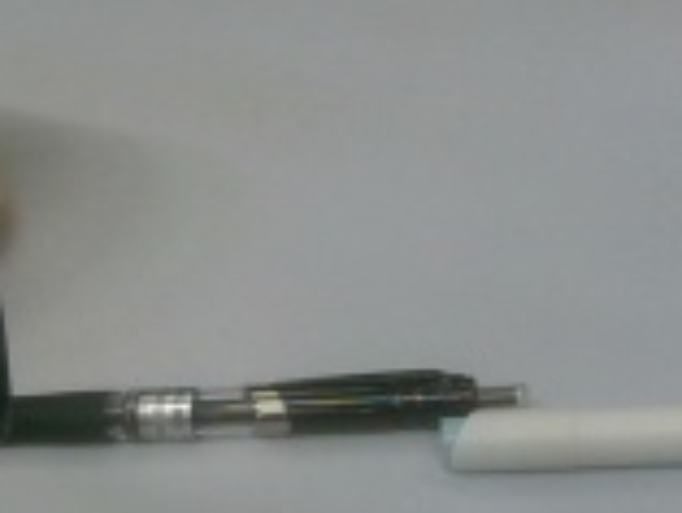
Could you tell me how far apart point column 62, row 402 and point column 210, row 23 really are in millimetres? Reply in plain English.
About 206mm.

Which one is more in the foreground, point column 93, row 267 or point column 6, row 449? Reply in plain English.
Point column 6, row 449 is closest.

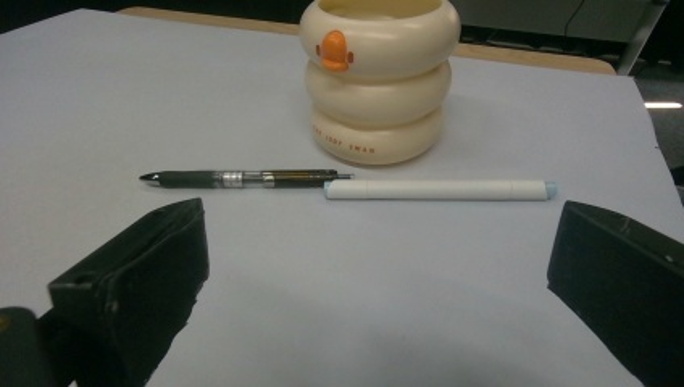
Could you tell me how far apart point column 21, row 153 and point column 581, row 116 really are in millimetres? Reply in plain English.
About 468mm.

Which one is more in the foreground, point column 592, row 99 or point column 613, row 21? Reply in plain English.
Point column 592, row 99 is closest.

